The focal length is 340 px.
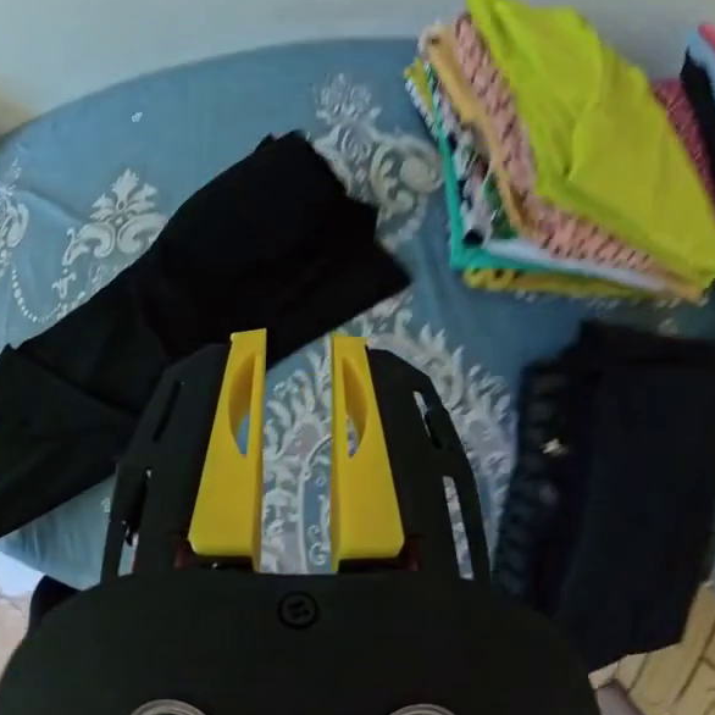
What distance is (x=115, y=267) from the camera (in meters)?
0.384

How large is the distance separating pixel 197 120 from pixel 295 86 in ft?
0.538

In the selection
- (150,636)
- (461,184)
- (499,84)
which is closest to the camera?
(150,636)

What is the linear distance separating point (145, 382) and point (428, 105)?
1.661 feet

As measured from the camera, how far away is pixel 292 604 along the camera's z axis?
0.155 feet

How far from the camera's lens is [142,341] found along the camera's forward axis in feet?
1.208

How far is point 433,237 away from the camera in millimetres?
392

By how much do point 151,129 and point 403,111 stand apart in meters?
0.398

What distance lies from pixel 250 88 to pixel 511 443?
61.4 centimetres

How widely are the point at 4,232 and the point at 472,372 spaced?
2.703ft

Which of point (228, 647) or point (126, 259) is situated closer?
point (228, 647)

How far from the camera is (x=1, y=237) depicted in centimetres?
39.0

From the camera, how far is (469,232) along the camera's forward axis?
1.011 ft

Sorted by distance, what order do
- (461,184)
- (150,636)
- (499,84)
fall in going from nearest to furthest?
(150,636)
(499,84)
(461,184)

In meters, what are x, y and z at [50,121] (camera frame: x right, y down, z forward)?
(-0.626, -0.510, 0.420)

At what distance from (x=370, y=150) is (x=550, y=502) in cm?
44.6

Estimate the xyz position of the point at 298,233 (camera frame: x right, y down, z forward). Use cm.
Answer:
(-6.5, -14.2, 37.3)

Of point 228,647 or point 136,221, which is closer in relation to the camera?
point 228,647

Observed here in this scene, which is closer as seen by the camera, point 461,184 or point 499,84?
point 499,84

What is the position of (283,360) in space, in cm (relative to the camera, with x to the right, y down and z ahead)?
(-8.0, 0.3, 36.7)

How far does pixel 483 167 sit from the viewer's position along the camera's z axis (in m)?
0.259

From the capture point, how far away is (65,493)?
0.327 metres

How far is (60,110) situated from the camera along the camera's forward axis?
0.424 meters
